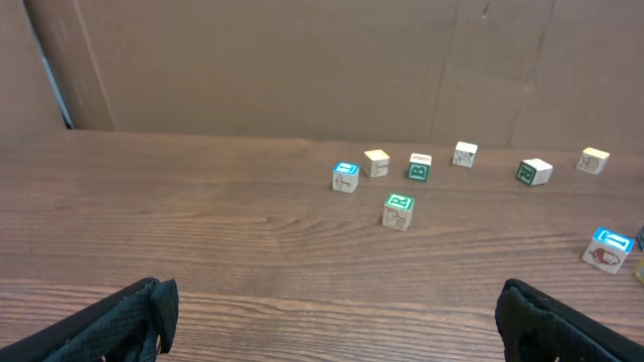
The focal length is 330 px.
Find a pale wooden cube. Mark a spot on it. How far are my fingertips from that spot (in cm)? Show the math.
Where the fingertips would meet: at (319, 297), depth ≈ 9.5 cm
Pale wooden cube: at (591, 164), depth ≈ 52.0 cm
Forward = object depth - fingertip depth = 52.0 - 9.5 = 42.5 cm
Right of the fingertips ≈ 43.2 cm
Down from the fingertips ≈ -6.3 cm
Total distance = √(forward² + right² + down²) = √(42.5² + 43.2² + (-6.3)²) = 60.9 cm
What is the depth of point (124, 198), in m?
0.435
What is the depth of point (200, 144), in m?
0.594
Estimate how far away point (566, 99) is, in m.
0.563
